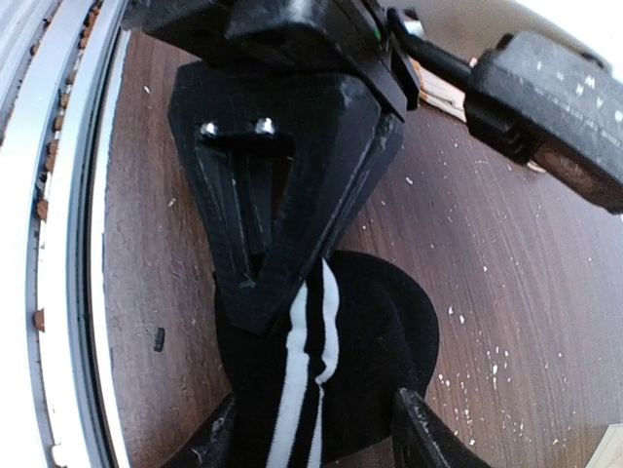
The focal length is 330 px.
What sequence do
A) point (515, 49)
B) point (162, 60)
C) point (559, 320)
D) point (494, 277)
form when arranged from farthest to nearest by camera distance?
point (559, 320), point (494, 277), point (162, 60), point (515, 49)

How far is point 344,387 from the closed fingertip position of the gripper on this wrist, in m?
0.02

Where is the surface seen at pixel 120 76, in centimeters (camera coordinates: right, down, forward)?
(-9.8, -7.8, 13.4)

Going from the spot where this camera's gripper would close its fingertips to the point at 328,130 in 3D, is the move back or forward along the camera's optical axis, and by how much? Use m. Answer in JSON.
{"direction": "back", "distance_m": 0.019}

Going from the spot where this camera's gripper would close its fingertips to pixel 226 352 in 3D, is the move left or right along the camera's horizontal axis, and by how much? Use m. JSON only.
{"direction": "left", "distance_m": 0.033}

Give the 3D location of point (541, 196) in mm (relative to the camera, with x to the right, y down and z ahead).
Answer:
(212, -33, 260)

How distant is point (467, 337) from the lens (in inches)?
6.27

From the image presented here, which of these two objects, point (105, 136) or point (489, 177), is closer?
point (105, 136)

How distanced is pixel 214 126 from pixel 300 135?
0.03 m

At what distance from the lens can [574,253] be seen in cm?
25.8

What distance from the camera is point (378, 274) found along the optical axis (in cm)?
13.9

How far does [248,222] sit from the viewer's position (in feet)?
0.35

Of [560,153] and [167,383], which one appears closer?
[560,153]

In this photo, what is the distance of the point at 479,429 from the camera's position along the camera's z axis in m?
0.14

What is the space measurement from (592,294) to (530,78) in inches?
12.74

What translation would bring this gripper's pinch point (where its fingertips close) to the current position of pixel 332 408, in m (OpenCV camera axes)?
(0.004, 0.008, 0.014)

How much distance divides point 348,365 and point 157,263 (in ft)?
0.26

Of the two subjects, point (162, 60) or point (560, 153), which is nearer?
point (560, 153)

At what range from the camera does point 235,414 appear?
7.8 cm

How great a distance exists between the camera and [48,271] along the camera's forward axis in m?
0.09

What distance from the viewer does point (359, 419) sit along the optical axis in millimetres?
106

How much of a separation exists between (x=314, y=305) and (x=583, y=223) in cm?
36.9

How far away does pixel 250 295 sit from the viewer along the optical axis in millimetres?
98

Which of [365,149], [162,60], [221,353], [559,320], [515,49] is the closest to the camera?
[515,49]

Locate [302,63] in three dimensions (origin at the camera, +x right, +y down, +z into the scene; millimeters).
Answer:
(-3, -37, 66)

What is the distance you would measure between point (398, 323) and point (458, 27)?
0.11 metres

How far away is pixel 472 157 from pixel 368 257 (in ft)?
0.46
